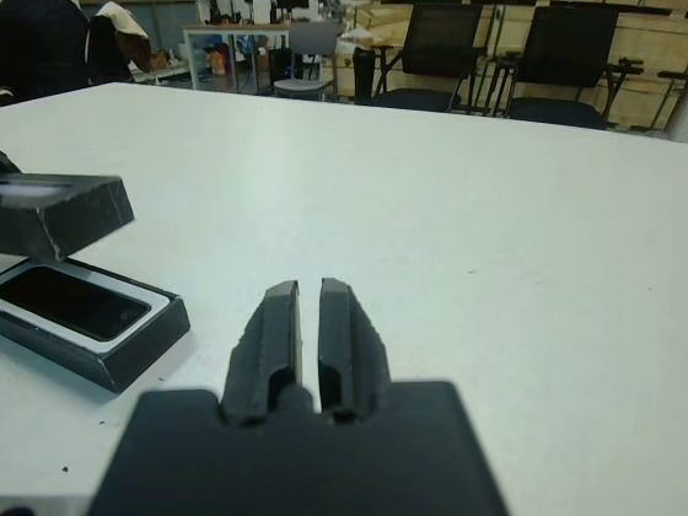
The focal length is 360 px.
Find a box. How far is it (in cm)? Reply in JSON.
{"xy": [135, 344], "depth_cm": 16.3}
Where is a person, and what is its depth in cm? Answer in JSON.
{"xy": [36, 43], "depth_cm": 139.6}
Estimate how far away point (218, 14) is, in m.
3.15
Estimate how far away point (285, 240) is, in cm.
26.6
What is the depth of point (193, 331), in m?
0.20
